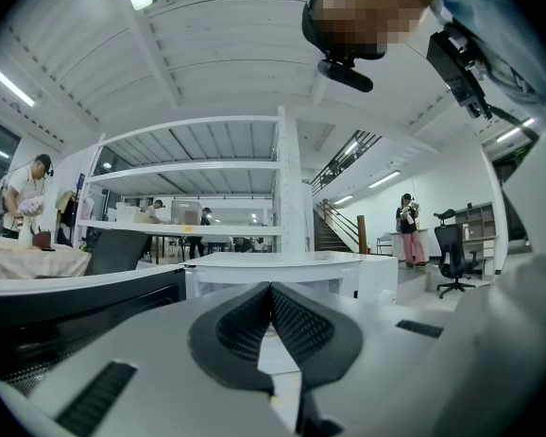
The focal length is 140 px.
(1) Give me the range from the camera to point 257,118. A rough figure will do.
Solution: Somewhere near 91 cm.
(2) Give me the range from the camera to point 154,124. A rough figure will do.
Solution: Somewhere near 149 cm.
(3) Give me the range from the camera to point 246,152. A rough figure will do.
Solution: Somewhere near 138 cm.
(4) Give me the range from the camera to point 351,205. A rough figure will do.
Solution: Somewhere near 519 cm.
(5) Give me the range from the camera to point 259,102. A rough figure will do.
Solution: Somewhere near 151 cm.
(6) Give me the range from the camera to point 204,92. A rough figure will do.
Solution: Somewhere near 140 cm.
